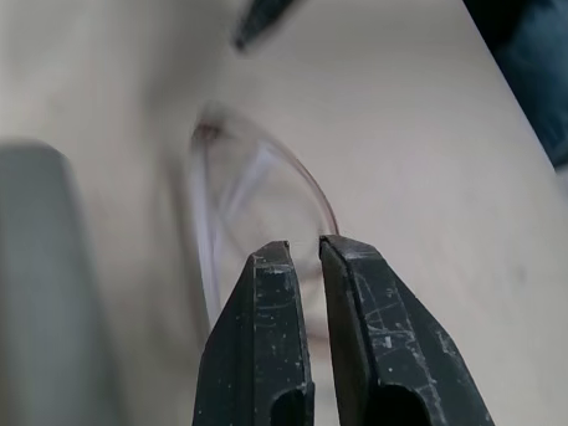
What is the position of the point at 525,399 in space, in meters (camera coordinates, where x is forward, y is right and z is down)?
(0.147, 0.070, 0.055)

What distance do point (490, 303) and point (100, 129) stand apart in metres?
0.14

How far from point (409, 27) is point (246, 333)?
7.55 inches

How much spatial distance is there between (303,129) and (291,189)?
0.03m

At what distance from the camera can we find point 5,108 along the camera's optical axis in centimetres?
16.2

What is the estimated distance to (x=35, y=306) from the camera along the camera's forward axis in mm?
111

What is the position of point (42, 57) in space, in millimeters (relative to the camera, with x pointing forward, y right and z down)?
(175, -90, -58)

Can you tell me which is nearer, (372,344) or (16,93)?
(372,344)

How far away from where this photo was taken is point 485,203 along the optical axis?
0.18 metres

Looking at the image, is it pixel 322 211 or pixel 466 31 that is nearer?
pixel 322 211

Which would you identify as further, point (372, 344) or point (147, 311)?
point (147, 311)

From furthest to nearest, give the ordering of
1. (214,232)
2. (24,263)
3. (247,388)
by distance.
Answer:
(214,232)
(24,263)
(247,388)

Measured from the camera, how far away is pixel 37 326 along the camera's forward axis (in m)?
0.11

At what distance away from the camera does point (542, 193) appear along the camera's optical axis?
0.19 m

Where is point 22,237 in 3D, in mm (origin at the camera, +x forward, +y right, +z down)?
(118, -65, 6)

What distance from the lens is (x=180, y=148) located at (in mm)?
167

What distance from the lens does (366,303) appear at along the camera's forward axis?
0.07 m

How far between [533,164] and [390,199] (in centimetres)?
6.5

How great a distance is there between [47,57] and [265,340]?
15.7 centimetres

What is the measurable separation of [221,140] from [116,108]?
1.55 inches

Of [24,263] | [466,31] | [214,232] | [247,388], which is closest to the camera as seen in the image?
[247,388]

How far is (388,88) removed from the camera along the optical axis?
20.0 cm

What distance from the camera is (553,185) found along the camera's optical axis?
190 mm
